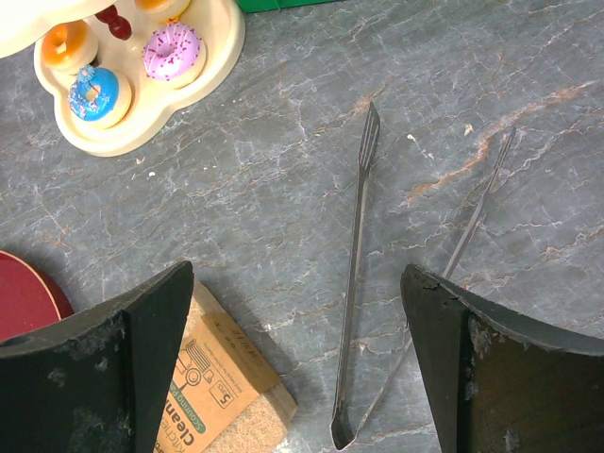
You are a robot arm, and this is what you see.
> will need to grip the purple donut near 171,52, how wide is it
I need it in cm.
6.5 cm wide.
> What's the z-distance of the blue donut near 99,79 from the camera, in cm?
The depth is 39.7 cm.
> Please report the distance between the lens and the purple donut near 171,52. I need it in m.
It's 0.383 m away.
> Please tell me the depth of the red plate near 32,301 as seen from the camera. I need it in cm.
Its depth is about 39.8 cm.
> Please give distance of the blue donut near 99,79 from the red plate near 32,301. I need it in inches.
Roughly 9.9 in.
